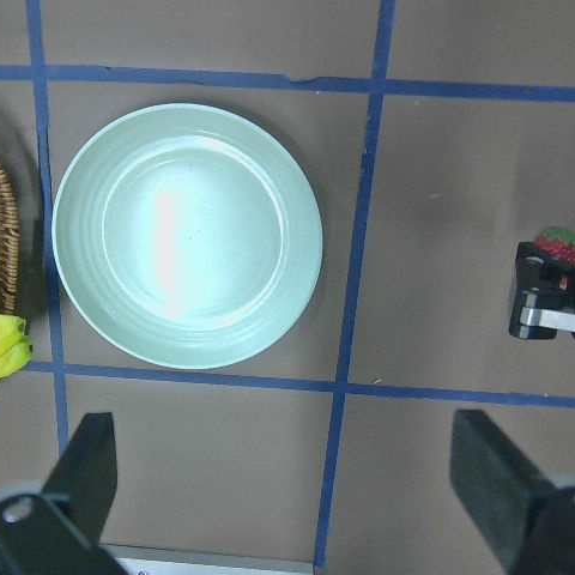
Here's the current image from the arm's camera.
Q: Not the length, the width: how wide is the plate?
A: 0.196 metres
